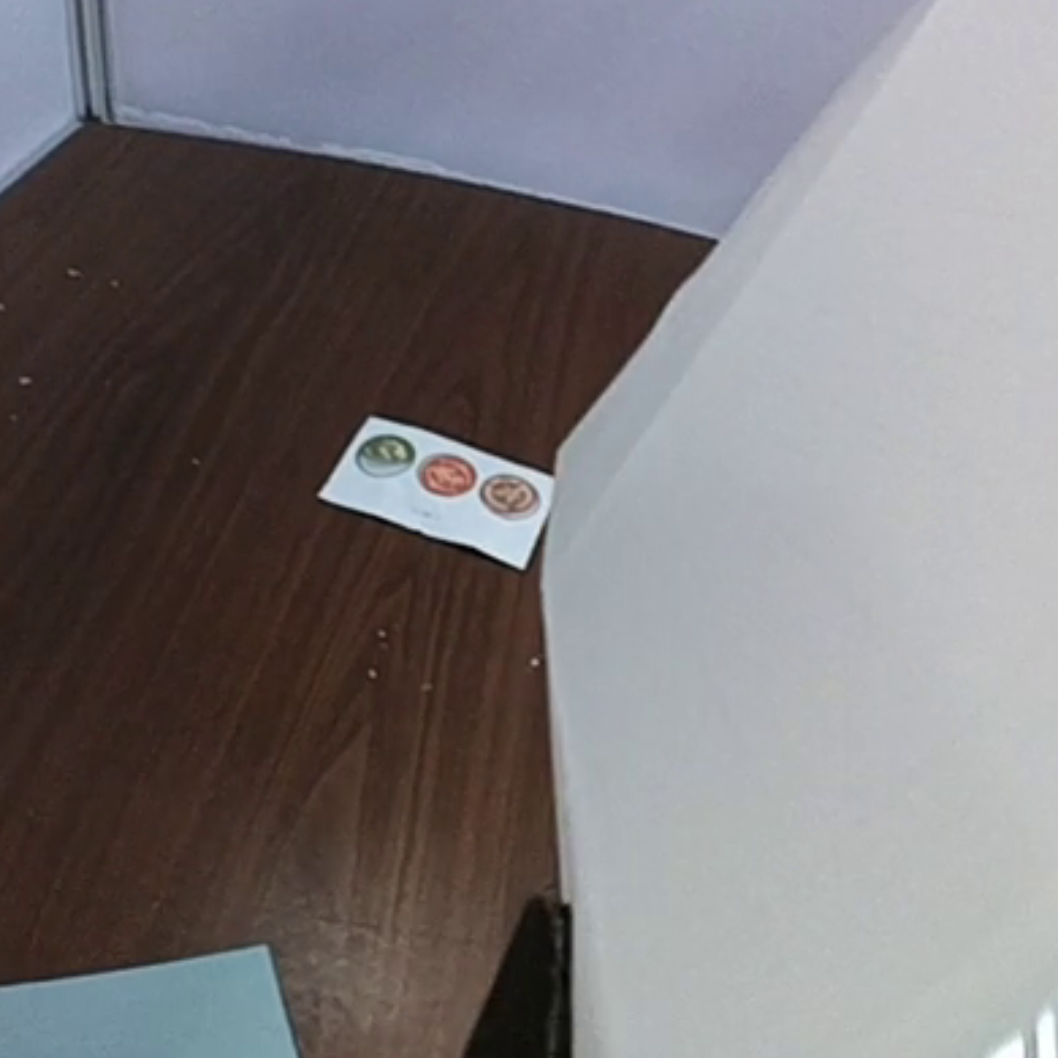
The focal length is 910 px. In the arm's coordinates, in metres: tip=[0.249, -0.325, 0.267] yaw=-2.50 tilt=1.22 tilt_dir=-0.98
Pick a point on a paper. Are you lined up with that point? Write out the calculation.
Paper: pixel (405, 476)
Where the gripper would land, going straight down: below the image
Error right in the image ~ -0.056 m
Error up in the image ~ 0.310 m
Image right, in the arm's axes = (cos(yaw), sin(yaw)) = (cos(-2.50), sin(-2.50)) = (-0.801, -0.598)
Image up, in the arm's axes = (-sin(yaw), cos(yaw)) = (0.598, -0.801)
Move = error right * image right + error up * image up = -0.056 * (-0.801, -0.598) + 0.310 * (0.598, -0.801) = (0.230, -0.215) m
New position = tip + move = (0.249, -0.325) + (0.230, -0.215) = (0.479, -0.540) m
Length of the move = sqrt(0.230**2 + (-0.215)**2) = 0.315 m
Lined up (within 0.02 m)? 0.315 >= 0.02, so no
